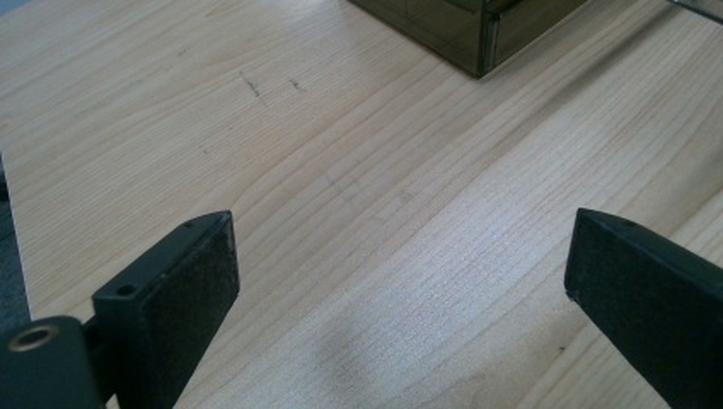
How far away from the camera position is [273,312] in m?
0.149

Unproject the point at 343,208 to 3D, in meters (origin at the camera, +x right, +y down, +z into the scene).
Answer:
(-0.008, 0.002, 0.166)

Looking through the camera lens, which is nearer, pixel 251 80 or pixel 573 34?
pixel 573 34

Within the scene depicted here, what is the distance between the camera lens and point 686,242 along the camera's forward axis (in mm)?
133

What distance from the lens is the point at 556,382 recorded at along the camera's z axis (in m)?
0.119

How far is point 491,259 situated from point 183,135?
0.582ft

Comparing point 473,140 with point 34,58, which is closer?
point 473,140

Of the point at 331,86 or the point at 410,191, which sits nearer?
the point at 410,191

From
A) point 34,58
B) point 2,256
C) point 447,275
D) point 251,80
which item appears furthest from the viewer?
point 2,256

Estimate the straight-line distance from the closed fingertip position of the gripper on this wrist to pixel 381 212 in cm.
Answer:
4.9

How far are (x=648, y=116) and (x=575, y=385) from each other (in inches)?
4.73

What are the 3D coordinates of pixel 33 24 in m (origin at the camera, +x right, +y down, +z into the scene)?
(-0.282, -0.155, 0.316)

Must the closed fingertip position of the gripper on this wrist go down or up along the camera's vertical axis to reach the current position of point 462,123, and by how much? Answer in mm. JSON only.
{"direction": "up", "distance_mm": 46}

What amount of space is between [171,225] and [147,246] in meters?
0.014

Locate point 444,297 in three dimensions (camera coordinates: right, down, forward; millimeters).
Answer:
(31, 35, 139)

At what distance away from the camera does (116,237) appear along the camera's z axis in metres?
0.183

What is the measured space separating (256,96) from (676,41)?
217 millimetres

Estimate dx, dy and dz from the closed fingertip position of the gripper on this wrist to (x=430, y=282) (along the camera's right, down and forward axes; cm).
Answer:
(1.7, 2.3, 3.0)

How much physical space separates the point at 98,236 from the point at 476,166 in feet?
0.620

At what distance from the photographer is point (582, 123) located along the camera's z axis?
0.165m

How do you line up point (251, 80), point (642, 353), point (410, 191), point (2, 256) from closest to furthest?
point (642, 353), point (410, 191), point (251, 80), point (2, 256)

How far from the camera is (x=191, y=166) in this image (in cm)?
19.7

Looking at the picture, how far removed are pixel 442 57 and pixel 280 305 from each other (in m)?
0.153

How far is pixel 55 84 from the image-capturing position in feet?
0.864

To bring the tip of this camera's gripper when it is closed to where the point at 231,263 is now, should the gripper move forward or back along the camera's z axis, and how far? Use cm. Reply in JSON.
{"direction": "back", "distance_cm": 2.3}

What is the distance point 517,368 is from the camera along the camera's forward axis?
123 mm

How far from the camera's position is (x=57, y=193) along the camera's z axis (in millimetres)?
207
